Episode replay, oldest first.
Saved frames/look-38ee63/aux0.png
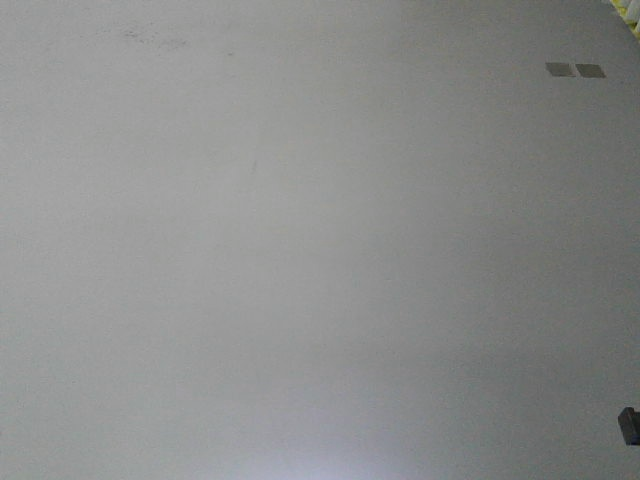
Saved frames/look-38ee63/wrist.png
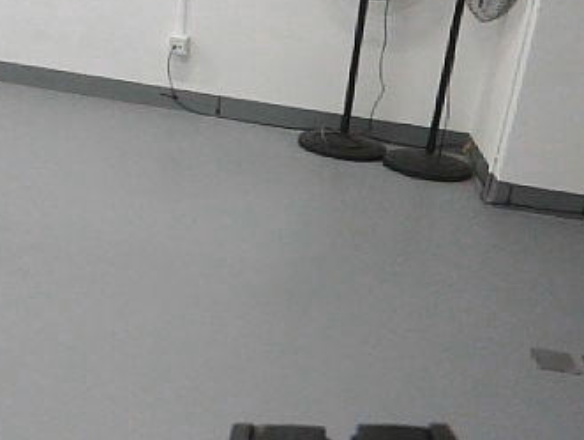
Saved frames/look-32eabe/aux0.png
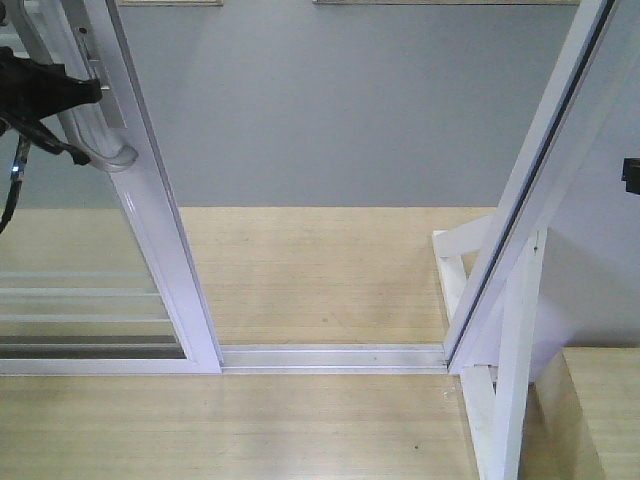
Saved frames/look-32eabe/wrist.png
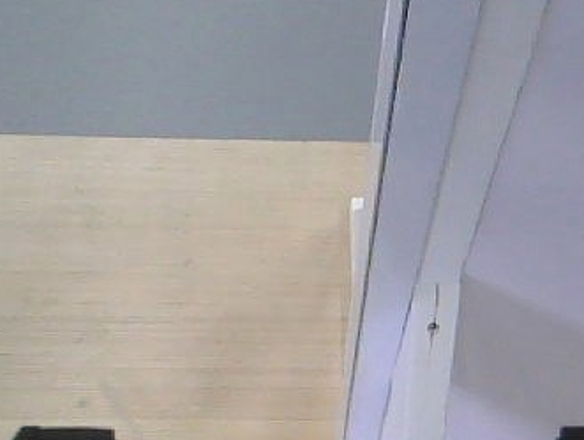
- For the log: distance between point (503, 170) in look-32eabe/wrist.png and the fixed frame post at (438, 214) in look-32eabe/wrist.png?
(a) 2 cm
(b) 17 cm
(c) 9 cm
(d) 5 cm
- d
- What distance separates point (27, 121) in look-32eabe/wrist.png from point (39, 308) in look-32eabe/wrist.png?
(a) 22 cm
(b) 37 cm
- b
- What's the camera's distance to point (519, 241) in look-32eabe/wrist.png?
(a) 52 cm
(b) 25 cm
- a
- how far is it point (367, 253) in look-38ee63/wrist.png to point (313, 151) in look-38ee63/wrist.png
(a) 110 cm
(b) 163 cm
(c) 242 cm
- a
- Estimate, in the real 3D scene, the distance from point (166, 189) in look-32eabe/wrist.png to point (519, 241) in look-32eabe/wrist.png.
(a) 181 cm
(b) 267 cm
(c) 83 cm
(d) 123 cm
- c
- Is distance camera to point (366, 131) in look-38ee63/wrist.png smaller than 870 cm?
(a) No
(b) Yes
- b
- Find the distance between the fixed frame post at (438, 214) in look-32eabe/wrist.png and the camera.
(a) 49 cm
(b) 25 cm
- a
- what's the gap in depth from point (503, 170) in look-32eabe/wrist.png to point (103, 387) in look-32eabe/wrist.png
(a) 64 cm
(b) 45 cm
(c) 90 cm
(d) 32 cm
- a
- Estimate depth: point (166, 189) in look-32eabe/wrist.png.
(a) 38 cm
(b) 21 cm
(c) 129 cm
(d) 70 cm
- c
